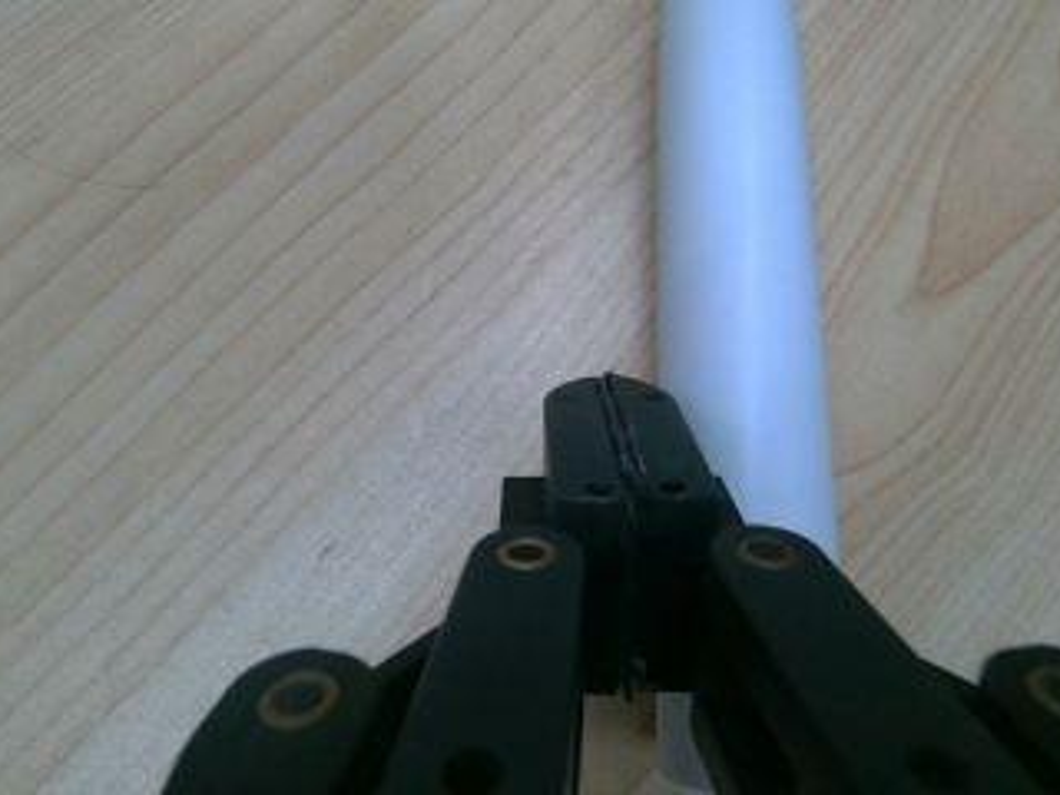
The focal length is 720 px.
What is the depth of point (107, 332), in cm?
12.6
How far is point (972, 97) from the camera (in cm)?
13.9
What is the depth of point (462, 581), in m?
0.069
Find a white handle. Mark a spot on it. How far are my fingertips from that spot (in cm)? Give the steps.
Where the fingertips would meet: pixel (588, 445), depth ≈ 11.4 cm
White handle: pixel (743, 299), depth ≈ 11.2 cm
Forward = object depth − fingertip depth = 11.2 − 11.4 = -0.2 cm
Right of the fingertips ≈ 2.4 cm
Down from the fingertips ≈ -2.3 cm
Straight-line distance = √(forward² + right² + down²) = √((-0.2)² + 2.4² + (-2.3)²) = 3.3 cm
